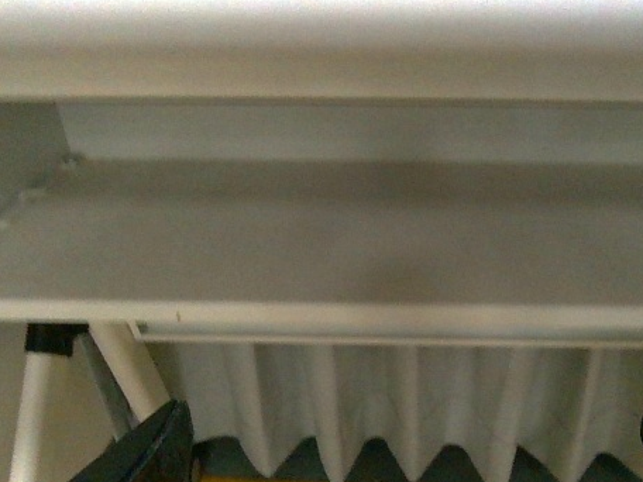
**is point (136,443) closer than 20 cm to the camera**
yep

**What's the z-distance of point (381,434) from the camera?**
79.4 cm

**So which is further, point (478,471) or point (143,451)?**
point (478,471)

